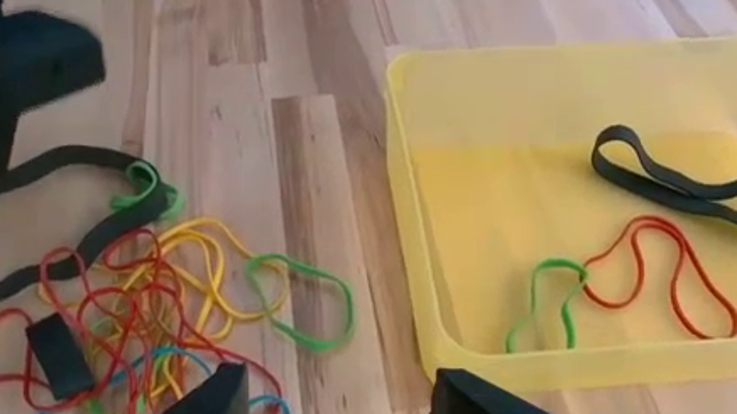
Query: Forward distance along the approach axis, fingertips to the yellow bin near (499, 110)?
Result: The along-axis distance from the fingertips to the yellow bin near (499, 110) works out to 25.6 cm.
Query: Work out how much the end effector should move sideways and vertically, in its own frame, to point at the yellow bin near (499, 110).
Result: To line the gripper up with the yellow bin near (499, 110) in its own frame, it should move 11.4 cm right and 4.1 cm up.
